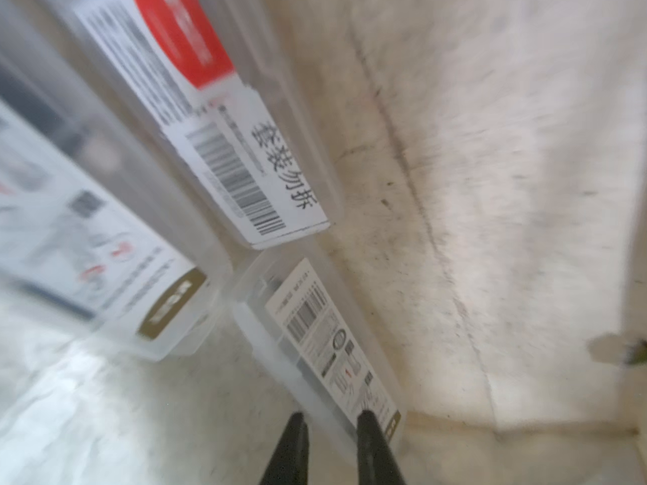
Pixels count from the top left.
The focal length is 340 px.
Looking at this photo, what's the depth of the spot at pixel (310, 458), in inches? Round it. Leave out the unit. 7
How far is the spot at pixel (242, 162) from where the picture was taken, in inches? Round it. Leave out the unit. 4
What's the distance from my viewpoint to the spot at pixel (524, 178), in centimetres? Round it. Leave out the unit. 9
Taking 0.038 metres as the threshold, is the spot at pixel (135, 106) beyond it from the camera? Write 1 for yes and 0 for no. 1
